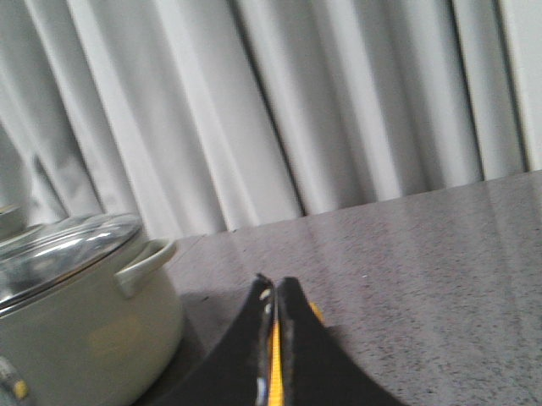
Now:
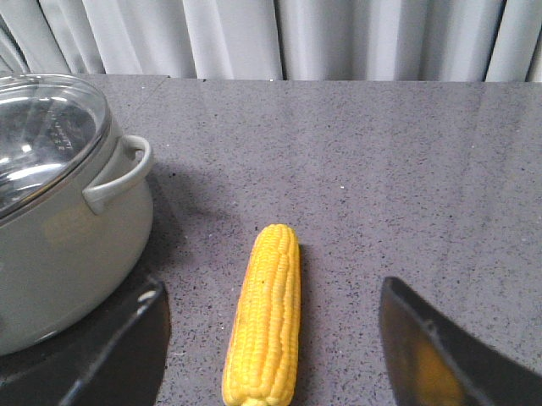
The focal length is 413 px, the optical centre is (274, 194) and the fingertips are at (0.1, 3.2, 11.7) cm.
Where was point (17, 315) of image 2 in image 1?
[51, 397]
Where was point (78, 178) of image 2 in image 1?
[108, 266]
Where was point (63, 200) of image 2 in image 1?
[94, 282]
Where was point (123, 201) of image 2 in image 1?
[150, 292]
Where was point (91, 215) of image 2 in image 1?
[119, 298]
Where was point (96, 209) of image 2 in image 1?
[126, 291]
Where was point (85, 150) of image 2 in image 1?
[115, 245]
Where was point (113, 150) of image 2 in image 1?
[142, 250]
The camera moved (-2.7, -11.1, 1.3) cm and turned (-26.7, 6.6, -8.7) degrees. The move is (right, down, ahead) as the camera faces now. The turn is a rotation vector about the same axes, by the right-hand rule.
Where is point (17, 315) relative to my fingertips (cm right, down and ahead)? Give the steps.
Match in image 1: (51, 397)
Lens distortion: small
With the camera's turn undone = (51, 397) rotated by (26.7, -6.6, 8.7) degrees = (-4, 159)
Shift in y = 159 - 315 = -156 px
Pixels from centre = 159 - 194 = -35 px
Depth = (focal length * move down - pixels from centre * move ahead) / shift = (413 * (-11.1) - (-35) * 1.3) / (-156) = (-4584.3 - (-45.5)) / (-156) = -4538.8 / (-156) = 29.1 cm
Right of the camera ~ -17.9 cm
Down from the camera ~ 8.5 cm
Offset = (right, down, depth) - fingertips = (-17.9, 8.5, 29.1) - (0.1, 3.2, 11.7) = (-18.0, 5.3, 17.4) cm
Between the fingers? no
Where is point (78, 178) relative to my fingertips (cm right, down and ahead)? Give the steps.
Match in image 1: (108, 266)
Lens distortion: small
With the camera's turn undone = (108, 266) rotated by (26.7, -6.6, 8.7) degrees = (46, 35)
Shift in y = 35 - 178 = -143 px
Pixels from centre = 35 - 194 = -159 px
Depth = (focal length * move down - pixels from centre * move ahead) / shift = (413 * (-11.1) - (-159) * 1.3) / (-143) = (-4584.3 - (-206.7)) / (-143) = -4377.6 / (-143) = 30.6 cm
Right of the camera = (x - centre x) * depth / focal length = (78 - 274) * 30.6 / 413 = -14.5 cm
Down from the camera = (y - centre y) * depth / focal length = (178 - 194) * 30.6 / 413 = -1.2 cm
Offset = (right, down, depth) - fingertips = (-14.5, -1.2, 30.6) - (0.1, 3.2, 11.7) = (-14.6, -4.4, 18.9) cm
Between the fingers? no
